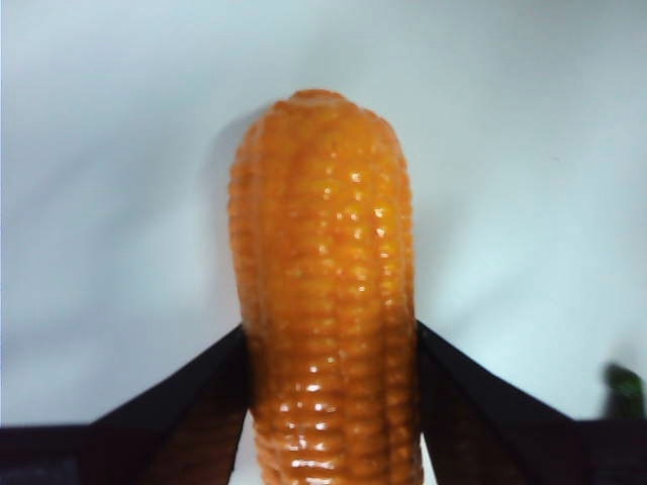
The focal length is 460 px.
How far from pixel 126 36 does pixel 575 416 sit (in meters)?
0.21

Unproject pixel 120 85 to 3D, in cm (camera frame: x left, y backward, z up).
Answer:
(7.2, -15.8, 5.4)

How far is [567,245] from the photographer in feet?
0.57

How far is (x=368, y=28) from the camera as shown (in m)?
0.17

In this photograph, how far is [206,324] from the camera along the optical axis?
157 mm

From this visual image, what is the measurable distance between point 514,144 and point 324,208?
10.5 centimetres

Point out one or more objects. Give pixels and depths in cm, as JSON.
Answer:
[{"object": "corn", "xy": [324, 303], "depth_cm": 10.1}]

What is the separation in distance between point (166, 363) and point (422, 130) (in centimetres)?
12.2

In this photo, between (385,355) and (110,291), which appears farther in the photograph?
(110,291)

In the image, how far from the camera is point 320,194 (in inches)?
4.03

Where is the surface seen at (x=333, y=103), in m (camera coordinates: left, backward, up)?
(0.000, -0.111, 0.034)

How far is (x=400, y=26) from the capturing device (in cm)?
17.1

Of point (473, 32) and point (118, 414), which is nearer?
point (118, 414)

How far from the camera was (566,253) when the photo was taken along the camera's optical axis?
174 mm

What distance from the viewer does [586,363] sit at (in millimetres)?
171

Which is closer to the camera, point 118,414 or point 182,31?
point 118,414

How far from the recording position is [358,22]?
0.17 meters

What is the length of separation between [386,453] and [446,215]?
93mm
